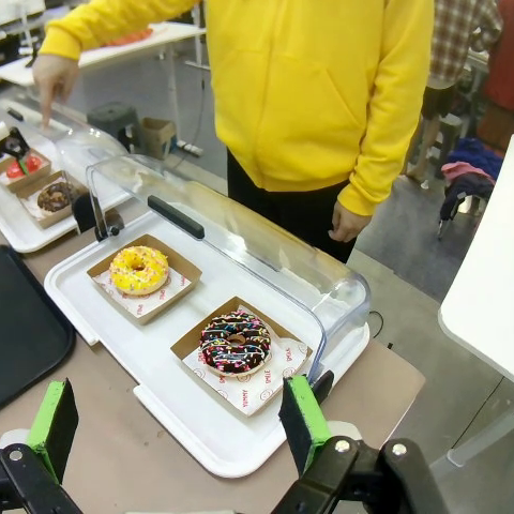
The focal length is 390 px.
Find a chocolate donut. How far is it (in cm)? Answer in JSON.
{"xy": [235, 342], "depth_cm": 49.2}
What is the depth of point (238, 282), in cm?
61.5
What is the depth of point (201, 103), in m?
3.20
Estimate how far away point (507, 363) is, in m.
0.47
